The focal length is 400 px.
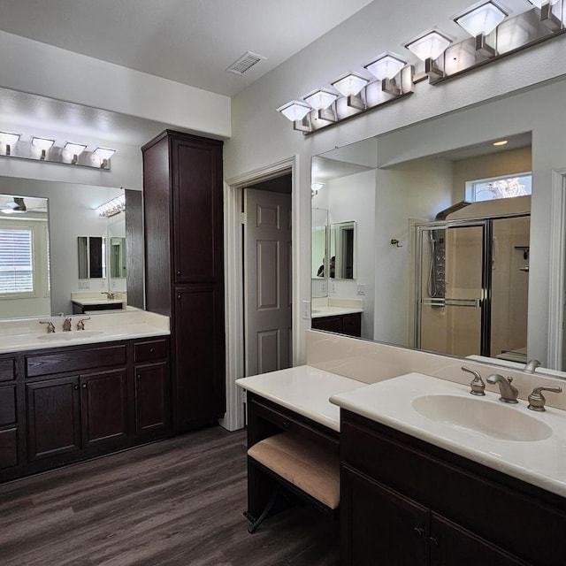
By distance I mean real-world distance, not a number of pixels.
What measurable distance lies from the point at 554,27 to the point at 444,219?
771 mm

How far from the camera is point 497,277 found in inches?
65.3

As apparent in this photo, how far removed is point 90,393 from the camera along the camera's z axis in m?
2.79

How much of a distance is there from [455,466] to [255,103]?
2694 millimetres

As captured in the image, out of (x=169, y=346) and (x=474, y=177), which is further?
(x=169, y=346)

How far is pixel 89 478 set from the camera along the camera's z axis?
2596mm

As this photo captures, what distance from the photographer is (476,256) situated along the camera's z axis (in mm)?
1730

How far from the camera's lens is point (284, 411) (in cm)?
190

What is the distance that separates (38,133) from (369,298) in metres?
2.80

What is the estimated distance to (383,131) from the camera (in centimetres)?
204

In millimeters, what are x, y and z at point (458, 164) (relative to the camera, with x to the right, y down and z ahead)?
(771, -523, 1743)

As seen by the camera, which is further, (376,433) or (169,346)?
(169,346)

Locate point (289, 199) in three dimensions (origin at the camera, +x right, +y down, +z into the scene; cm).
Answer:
(6, -79, 375)

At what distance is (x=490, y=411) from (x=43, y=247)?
313 centimetres

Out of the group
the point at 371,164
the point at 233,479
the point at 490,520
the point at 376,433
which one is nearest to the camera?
the point at 490,520

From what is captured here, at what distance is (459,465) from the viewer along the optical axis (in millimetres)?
1137

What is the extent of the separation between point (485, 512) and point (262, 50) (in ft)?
8.62

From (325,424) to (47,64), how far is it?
8.67 feet

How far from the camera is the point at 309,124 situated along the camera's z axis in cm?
242

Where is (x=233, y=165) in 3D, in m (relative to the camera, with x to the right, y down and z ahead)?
(-0.41, -0.95, 3.22)

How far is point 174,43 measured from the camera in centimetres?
242

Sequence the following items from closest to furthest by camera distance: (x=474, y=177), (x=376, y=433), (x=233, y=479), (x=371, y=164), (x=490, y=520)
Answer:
(x=490, y=520), (x=376, y=433), (x=474, y=177), (x=371, y=164), (x=233, y=479)

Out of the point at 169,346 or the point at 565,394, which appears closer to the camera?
the point at 565,394
